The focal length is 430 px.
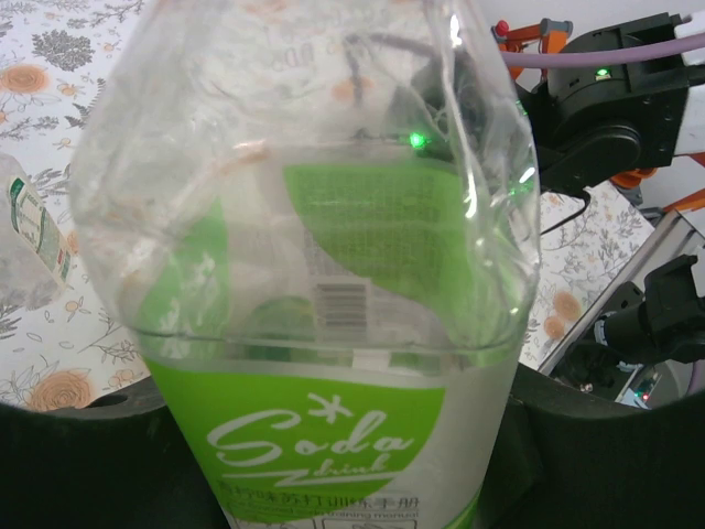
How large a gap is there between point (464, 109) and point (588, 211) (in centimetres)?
43.8

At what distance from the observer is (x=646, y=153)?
0.800 ft

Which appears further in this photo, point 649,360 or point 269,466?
point 649,360

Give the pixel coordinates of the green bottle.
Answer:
(331, 331)

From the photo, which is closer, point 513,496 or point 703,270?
point 513,496

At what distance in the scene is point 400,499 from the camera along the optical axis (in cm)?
7.5

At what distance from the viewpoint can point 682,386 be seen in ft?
1.768

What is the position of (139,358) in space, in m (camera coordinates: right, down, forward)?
(-0.176, 0.079, 0.362)

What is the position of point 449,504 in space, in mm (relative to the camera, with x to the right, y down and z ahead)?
(19, 44, 79)

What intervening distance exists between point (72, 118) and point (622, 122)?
1.608 ft

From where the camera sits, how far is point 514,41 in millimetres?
737

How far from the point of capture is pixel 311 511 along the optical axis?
0.076m

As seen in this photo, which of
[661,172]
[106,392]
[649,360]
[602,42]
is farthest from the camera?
[661,172]

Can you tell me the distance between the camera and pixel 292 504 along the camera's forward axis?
76 mm

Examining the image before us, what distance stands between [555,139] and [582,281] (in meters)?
0.363

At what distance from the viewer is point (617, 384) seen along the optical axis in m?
0.490

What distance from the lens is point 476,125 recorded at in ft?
0.933

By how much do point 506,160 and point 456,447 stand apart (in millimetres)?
259
